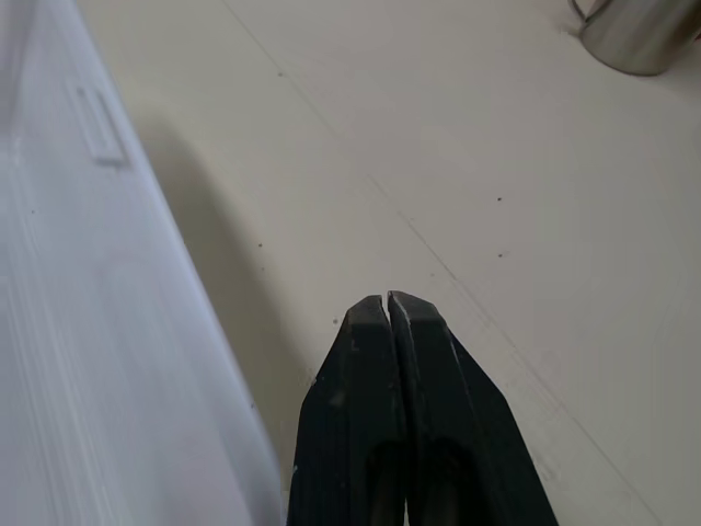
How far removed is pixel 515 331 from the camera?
21.1cm

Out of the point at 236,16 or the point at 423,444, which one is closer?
the point at 423,444

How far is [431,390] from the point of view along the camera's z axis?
64 millimetres

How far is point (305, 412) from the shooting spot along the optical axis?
6.6cm

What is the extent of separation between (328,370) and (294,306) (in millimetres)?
130

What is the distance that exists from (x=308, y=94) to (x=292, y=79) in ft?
0.06

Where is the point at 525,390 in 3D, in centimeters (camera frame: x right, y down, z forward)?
(8.1, 5.8, 19.5)

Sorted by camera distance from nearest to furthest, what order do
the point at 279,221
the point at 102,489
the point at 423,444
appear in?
the point at 423,444 → the point at 102,489 → the point at 279,221

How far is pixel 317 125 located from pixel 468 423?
23.7cm

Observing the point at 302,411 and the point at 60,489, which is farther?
the point at 60,489

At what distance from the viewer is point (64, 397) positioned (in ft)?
0.52

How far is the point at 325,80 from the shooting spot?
0.29 m

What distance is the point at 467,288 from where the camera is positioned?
22.0 cm

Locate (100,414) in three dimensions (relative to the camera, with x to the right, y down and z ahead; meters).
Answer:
(-0.088, 0.055, 0.154)

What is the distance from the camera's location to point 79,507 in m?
0.14

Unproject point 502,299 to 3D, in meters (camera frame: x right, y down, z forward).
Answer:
(0.079, 0.019, 0.219)

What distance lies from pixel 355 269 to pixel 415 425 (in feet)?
0.52

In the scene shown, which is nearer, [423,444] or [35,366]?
[423,444]

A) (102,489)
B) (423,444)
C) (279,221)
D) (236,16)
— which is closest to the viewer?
(423,444)

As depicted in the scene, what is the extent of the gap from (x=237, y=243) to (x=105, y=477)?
0.11 meters

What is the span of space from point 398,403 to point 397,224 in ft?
0.59

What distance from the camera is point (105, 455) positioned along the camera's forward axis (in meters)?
0.15

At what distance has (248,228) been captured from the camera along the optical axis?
8.52 inches
